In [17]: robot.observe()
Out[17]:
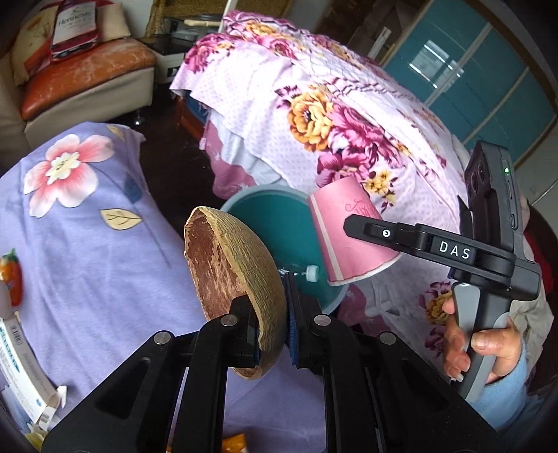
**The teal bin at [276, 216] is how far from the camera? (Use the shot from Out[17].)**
423 mm

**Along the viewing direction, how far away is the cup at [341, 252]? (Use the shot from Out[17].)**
173 mm

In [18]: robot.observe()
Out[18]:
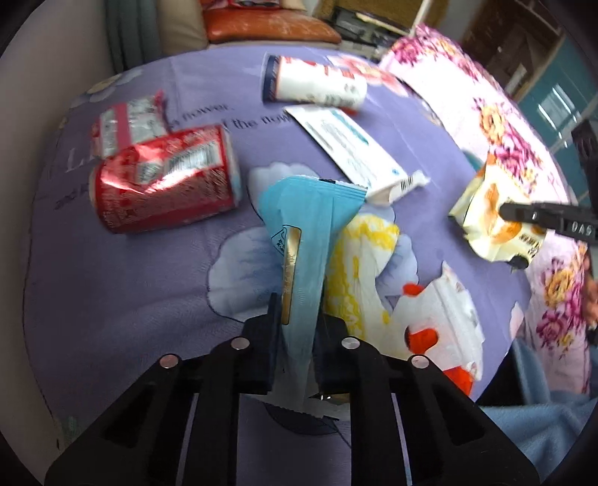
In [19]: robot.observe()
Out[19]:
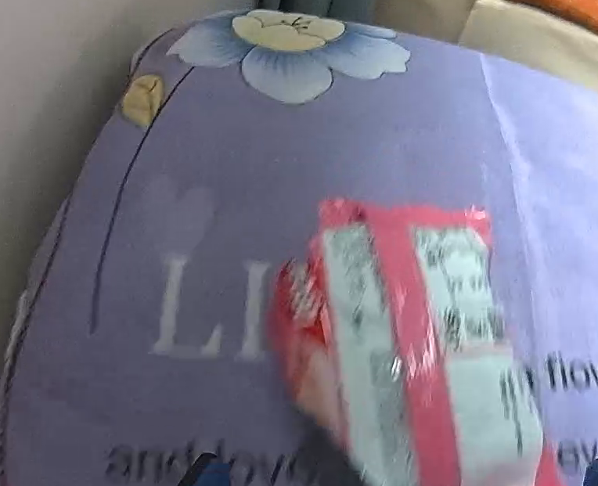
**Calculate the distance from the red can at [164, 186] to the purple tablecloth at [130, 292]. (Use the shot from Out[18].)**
75 mm

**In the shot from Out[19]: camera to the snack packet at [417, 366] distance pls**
139 mm

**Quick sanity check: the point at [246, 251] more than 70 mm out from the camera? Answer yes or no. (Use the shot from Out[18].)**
Yes

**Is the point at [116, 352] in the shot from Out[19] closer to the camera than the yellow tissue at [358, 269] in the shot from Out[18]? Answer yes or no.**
No

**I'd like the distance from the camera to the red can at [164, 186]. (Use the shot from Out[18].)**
110 mm

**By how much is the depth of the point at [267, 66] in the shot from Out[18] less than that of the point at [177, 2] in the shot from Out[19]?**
215 mm

